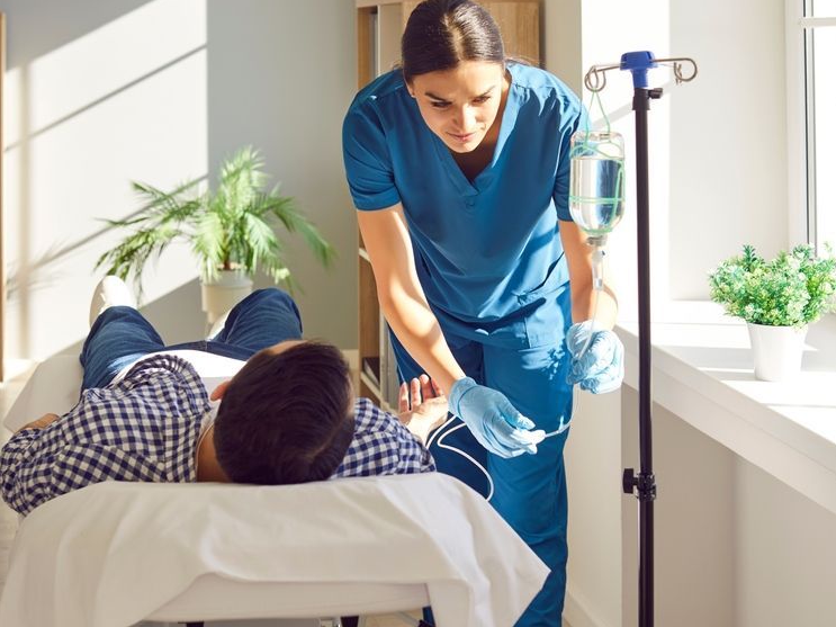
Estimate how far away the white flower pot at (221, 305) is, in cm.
478.9
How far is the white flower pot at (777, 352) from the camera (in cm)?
193.4
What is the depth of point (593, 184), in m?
1.639
